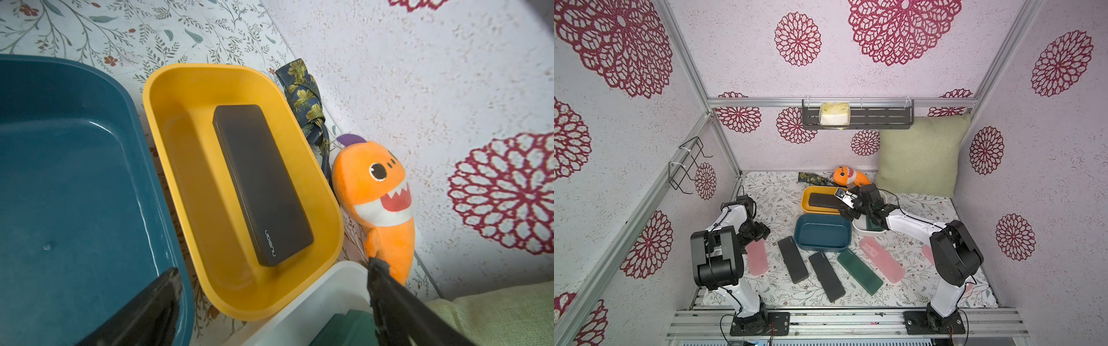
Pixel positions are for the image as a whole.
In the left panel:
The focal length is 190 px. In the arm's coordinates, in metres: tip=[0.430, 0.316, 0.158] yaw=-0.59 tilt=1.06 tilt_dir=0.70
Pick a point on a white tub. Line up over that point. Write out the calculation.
White tub: pixel (315, 287)
Going straight down, the gripper lands at: (217, 284)
Error right in the image ≈ 0.078 m
Error up in the image ≈ -0.001 m
Image right, in the arm's axes = (cos(yaw), sin(yaw)) = (cos(-0.59), sin(-0.59)) = (0.831, -0.556)
Image up, in the arm's axes = (-sin(yaw), cos(yaw)) = (0.556, 0.831)
Move = error right × image right + error up × image up = 0.078 × (0.831, -0.556) + (-0.001) × (0.556, 0.831) = (0.064, -0.044) m
New position = tip + move = (0.430, 0.316) + (0.064, -0.044) = (0.494, 0.272) m
Length of the move = √(0.064² + (-0.044)²) = 0.078 m
Lined up before the move (within 0.02 m)? 0.078 ≥ 0.02, so no
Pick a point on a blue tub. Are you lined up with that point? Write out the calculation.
Blue tub: pixel (75, 179)
Going straight down, the gripper lands at: (217, 284)
Error right in the image ≈ -0.145 m
Error up in the image ≈ 0.077 m
Image right, in the arm's axes = (cos(yaw), sin(yaw)) = (cos(-0.59), sin(-0.59)) = (0.831, -0.556)
Image up, in the arm's axes = (-sin(yaw), cos(yaw)) = (0.556, 0.831)
Move = error right × image right + error up × image up = -0.145 × (0.831, -0.556) + 0.077 × (0.556, 0.831) = (-0.078, 0.145) m
New position = tip + move = (0.430, 0.316) + (-0.078, 0.145) = (0.352, 0.461) m
Length of the move = √((-0.078)² + 0.145²) = 0.165 m
Lined up (within 0.02 m)? 0.165 ≥ 0.02, so no
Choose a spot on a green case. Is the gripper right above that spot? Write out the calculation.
Green case: pixel (345, 326)
Going straight down, the gripper lands at: (217, 284)
Error right in the image ≈ 0.135 m
Error up in the image ≈ -0.035 m
Image right, in the arm's axes = (cos(yaw), sin(yaw)) = (cos(-0.59), sin(-0.59)) = (0.831, -0.556)
Image up, in the arm's axes = (-sin(yaw), cos(yaw)) = (0.556, 0.831)
Move = error right × image right + error up × image up = 0.135 × (0.831, -0.556) + (-0.035) × (0.556, 0.831) = (0.093, -0.104) m
New position = tip + move = (0.430, 0.316) + (0.093, -0.104) = (0.523, 0.212) m
Length of the move = √(0.093² + (-0.104)²) = 0.140 m
Lined up (within 0.02 m)? 0.140 ≥ 0.02, so no
